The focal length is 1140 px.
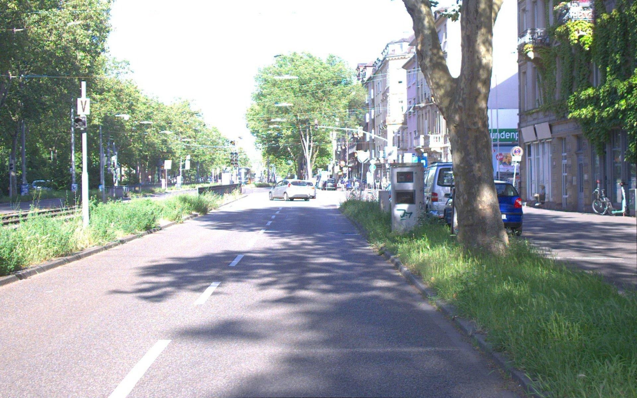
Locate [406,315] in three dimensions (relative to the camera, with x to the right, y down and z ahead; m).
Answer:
(1.02, 1.36, 12.84)

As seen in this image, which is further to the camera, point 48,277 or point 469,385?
point 48,277

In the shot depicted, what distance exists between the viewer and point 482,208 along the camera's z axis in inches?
665

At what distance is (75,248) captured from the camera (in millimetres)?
19893

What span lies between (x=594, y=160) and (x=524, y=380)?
41299 millimetres

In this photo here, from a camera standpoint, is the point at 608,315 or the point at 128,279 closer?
the point at 608,315

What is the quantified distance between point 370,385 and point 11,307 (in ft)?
21.1

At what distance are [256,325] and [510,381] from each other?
13.0ft

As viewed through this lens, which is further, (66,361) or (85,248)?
(85,248)

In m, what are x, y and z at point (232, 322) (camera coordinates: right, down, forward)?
(-0.90, 1.36, 12.24)

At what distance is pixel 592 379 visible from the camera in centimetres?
765

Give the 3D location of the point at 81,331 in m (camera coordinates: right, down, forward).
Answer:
(-2.36, 1.37, 11.43)

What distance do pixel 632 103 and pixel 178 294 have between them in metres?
29.8

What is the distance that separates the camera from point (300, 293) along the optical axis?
15.4 meters

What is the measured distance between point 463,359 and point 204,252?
14.3 m

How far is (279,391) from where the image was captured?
835cm

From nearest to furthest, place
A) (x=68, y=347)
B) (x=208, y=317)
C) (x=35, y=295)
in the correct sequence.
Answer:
(x=68, y=347), (x=208, y=317), (x=35, y=295)

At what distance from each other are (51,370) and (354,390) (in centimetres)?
255

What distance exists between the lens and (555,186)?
55836 millimetres

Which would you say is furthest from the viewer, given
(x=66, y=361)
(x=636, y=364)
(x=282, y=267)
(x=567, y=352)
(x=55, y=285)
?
(x=282, y=267)

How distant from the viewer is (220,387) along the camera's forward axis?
8515mm

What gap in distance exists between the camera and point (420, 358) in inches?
390

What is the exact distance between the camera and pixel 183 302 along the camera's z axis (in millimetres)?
14247
